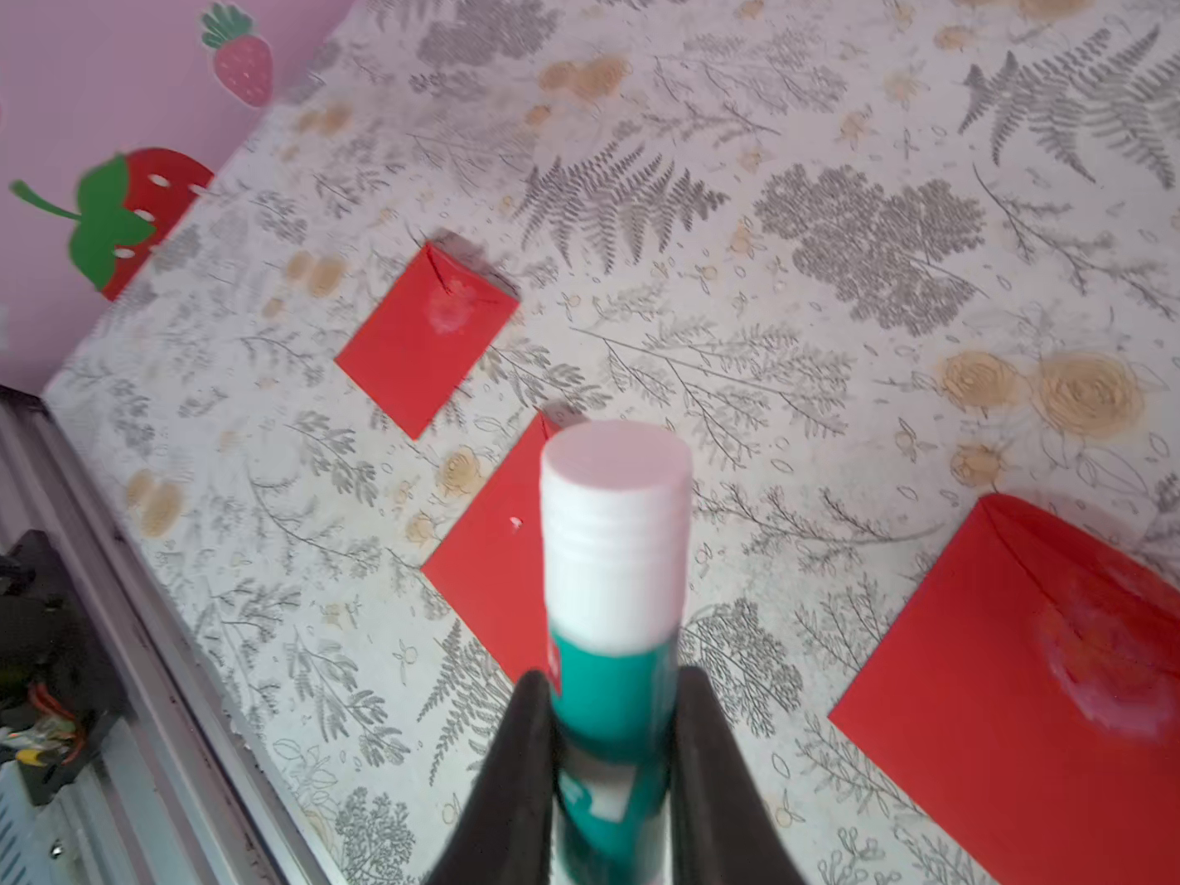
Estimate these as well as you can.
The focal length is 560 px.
the red envelope located at 1062,710 → the small white cap located at 615,468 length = 9.7 in.
object width the small white cap = 0.8 in.
closest to lens, the small white cap or the red envelope located at 1062,710 = The small white cap.
